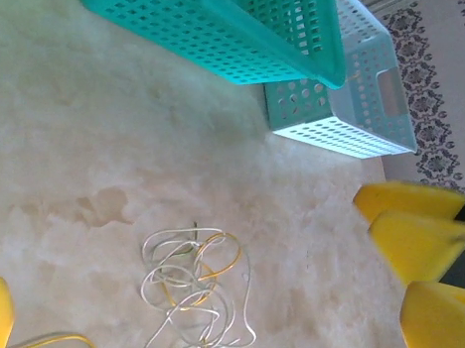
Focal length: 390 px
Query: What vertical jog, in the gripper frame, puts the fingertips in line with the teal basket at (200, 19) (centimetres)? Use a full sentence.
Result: The up/down move of the end effector in its own frame that lines it up with the teal basket at (200, 19) is 4 centimetres up.
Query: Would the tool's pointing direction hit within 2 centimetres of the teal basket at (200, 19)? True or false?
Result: False
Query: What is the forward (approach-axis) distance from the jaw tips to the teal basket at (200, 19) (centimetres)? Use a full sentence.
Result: The teal basket at (200, 19) lies ahead of the gripper tips, along the gripper axis, by 22 centimetres.
